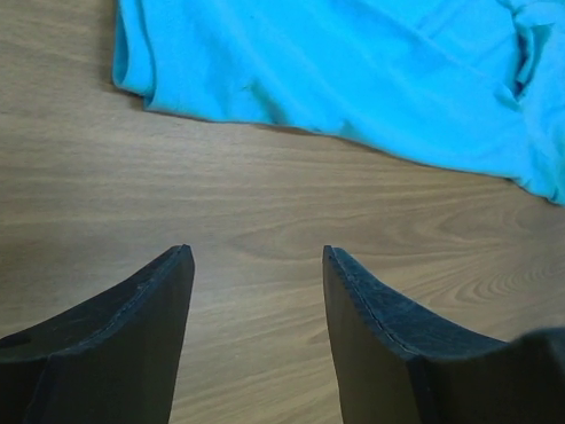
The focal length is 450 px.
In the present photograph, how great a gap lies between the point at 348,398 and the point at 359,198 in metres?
0.217

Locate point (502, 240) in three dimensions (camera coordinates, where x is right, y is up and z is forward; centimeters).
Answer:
(22.9, -2.9, 46.9)

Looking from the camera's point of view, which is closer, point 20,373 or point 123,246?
point 20,373

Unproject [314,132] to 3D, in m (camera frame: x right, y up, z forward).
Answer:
(0.018, 0.045, 0.251)

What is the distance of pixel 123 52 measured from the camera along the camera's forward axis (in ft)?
0.622

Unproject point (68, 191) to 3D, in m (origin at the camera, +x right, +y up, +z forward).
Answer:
(-0.089, 0.008, 0.183)

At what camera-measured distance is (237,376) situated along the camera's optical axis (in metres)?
0.252

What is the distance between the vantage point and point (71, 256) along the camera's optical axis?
0.186 meters

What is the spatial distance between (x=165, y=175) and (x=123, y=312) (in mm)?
130

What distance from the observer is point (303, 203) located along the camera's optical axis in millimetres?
273

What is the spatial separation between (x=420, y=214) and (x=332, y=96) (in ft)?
0.460

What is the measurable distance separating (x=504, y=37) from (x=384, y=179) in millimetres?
214

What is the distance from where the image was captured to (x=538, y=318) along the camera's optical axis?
0.561 m

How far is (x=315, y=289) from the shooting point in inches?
11.31

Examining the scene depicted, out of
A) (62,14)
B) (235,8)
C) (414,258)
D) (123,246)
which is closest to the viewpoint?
(62,14)

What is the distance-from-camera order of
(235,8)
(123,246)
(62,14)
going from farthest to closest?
(235,8) > (123,246) > (62,14)

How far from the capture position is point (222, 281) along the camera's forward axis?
23.9 centimetres

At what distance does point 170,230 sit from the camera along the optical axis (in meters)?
0.216

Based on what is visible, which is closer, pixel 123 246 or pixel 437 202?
pixel 123 246

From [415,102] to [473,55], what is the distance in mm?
101

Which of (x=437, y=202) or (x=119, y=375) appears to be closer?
(x=119, y=375)

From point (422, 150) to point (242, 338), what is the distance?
0.633 ft

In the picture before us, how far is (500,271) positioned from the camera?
1.547 feet
